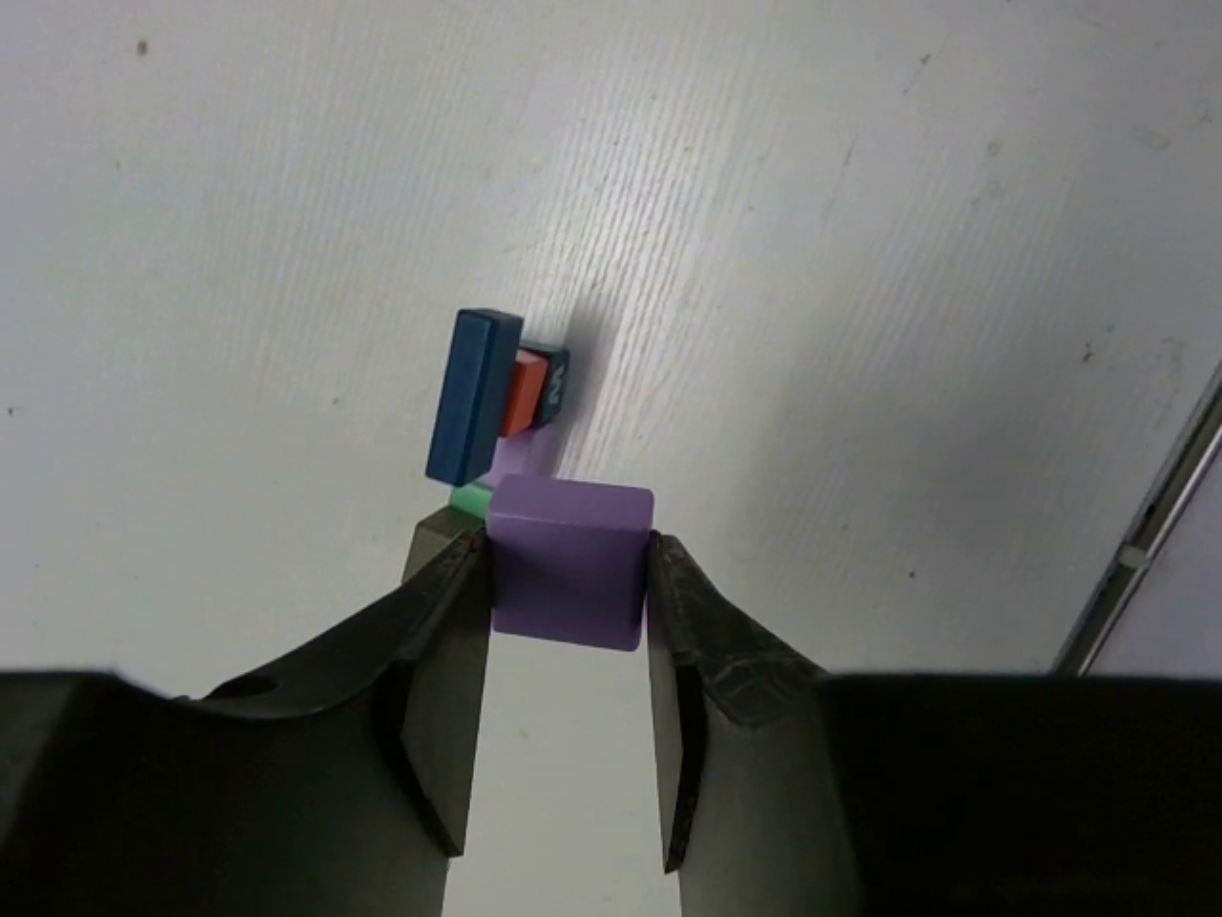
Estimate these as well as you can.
The red-orange block at (527, 367) stays put while the small purple block at (569, 539) is moved to it. Is that move closer to the camera or farther from the camera?
Farther.
Tell me whether the small purple block at (569, 539) has to head closer to the camera or farther from the camera to reach the long dark blue block at (485, 339).
Farther.
In this photo, which way must the small purple block at (569, 539) travel vertically to reach the long dark blue block at (485, 339): up or down?
Up.
On screen, must the red-orange block at (527, 367) move down or up to reach the small purple block at (569, 539)?
Down.
